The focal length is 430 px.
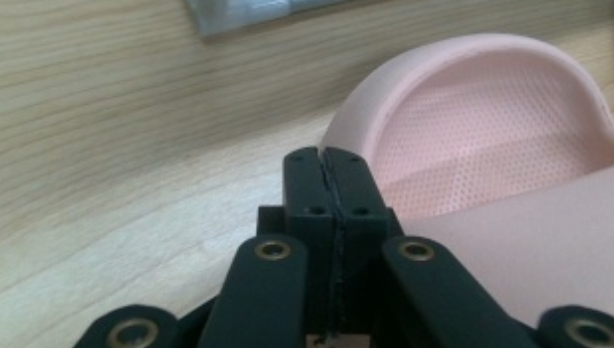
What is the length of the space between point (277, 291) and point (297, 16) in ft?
0.432

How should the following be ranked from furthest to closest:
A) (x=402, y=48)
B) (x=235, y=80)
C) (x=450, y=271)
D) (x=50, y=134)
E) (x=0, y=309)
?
1. (x=402, y=48)
2. (x=235, y=80)
3. (x=50, y=134)
4. (x=0, y=309)
5. (x=450, y=271)

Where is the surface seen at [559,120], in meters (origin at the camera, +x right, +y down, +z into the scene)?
(0.086, -0.018, 0.150)

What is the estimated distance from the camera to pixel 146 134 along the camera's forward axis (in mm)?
139

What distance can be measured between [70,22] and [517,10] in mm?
185

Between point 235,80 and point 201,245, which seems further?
point 235,80

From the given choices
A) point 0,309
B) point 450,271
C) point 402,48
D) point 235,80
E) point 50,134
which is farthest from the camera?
point 402,48

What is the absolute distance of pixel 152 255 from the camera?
0.413ft

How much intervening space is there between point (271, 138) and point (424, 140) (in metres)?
0.052

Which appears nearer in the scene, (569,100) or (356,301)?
(356,301)

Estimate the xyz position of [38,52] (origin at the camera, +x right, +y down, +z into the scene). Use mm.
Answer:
(-90, -40, 142)

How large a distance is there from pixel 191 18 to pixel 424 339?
0.141 m

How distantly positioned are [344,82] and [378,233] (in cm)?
9.3

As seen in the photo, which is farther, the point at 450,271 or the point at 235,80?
the point at 235,80

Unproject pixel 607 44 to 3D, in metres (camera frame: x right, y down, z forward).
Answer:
(0.137, -0.059, 0.203)

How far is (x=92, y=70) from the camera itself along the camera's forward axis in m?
0.143

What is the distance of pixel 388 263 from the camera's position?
0.075 m

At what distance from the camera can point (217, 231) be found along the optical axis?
0.436 feet

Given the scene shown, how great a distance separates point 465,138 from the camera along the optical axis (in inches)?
5.87

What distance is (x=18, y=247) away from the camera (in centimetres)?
11.8

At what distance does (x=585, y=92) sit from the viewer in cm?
14.4

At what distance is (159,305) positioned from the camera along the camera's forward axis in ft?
0.397

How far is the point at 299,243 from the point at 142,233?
0.069 m
